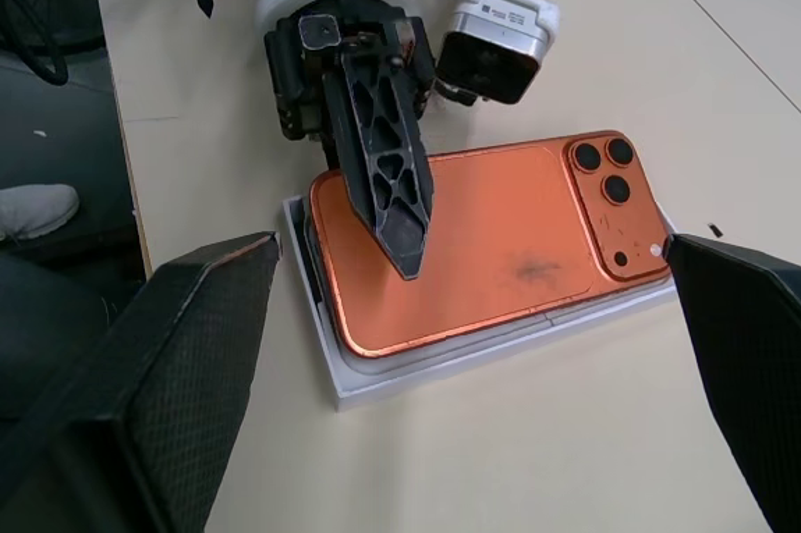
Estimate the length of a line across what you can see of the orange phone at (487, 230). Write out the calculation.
Physical size ≈ 7.4 cm
Endpoints: (466, 152), (511, 319)
Apparent size = √((511 − 466)² + (319 − 152)²) = 173 px
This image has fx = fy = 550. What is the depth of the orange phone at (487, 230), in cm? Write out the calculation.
Depth = focal length × physical size ÷ apparent size = 550 × 7.4 ÷ 173 = 23.5 cm
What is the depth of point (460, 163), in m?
0.239
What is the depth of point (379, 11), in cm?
20.1
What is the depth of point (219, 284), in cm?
7.4
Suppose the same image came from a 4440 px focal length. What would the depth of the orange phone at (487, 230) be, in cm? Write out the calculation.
Depth = focal length × physical size ÷ apparent size = 4440 × 7.4 ÷ 173 = 189.9 cm
